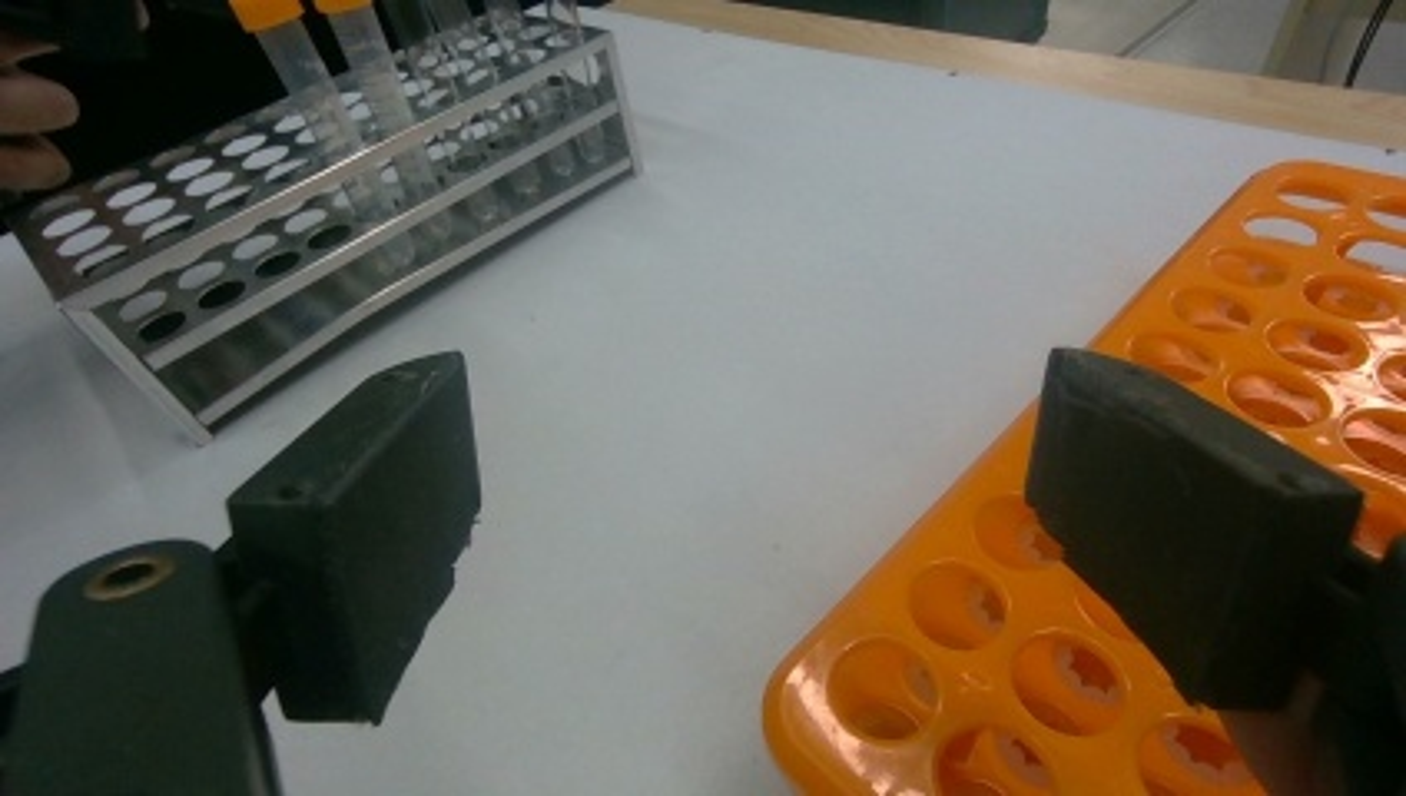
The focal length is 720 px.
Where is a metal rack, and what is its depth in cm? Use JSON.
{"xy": [280, 273], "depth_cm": 29.5}
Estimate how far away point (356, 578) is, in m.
0.068
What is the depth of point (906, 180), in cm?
34.1
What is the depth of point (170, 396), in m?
0.265
